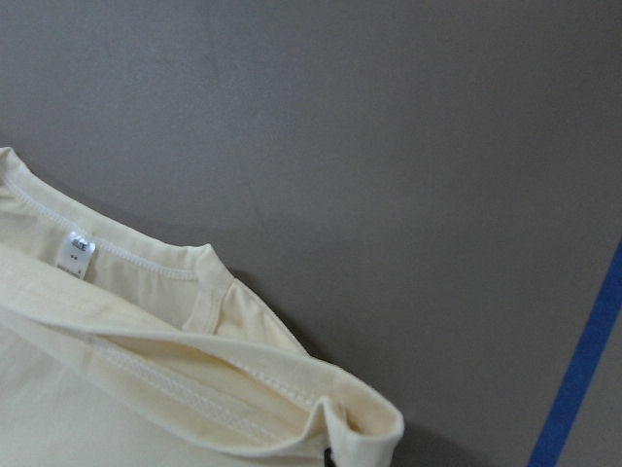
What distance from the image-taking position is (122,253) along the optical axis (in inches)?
9.37

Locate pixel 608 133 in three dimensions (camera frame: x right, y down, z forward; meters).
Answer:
(0.132, -0.044, 0.199)

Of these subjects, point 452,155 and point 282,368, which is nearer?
point 282,368

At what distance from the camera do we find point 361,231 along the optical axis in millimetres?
216

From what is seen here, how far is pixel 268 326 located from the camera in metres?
0.211

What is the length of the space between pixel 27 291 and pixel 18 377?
0.169 ft

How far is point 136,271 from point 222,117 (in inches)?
3.66

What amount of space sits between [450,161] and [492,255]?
0.048 m

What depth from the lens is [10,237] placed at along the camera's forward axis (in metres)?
0.253

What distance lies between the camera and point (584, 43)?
0.206 meters

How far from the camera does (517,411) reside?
19.3cm

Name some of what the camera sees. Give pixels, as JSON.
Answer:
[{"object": "bunched hem", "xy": [361, 428]}]

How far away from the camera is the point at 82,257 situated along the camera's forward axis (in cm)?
24.3

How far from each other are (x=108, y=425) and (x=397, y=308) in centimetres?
15.3

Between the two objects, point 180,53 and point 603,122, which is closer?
point 603,122

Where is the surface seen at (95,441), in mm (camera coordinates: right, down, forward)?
(-107, 104, 222)

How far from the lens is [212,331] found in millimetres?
220
